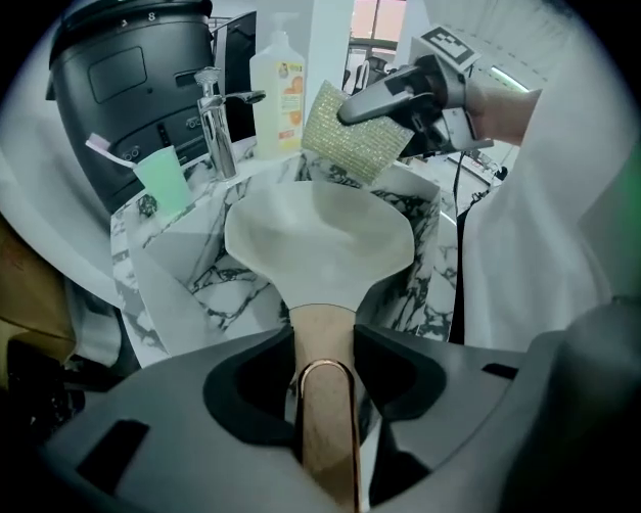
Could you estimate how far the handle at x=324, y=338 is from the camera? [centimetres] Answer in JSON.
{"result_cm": 9.9}
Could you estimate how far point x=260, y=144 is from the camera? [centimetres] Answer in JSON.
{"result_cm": 29.2}
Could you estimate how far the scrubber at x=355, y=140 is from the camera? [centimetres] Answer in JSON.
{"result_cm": 16.0}
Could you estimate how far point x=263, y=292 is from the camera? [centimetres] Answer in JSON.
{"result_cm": 27.2}
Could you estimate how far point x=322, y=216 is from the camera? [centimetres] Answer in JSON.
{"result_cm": 37.4}
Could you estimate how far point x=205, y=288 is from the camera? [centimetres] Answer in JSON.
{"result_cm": 26.5}
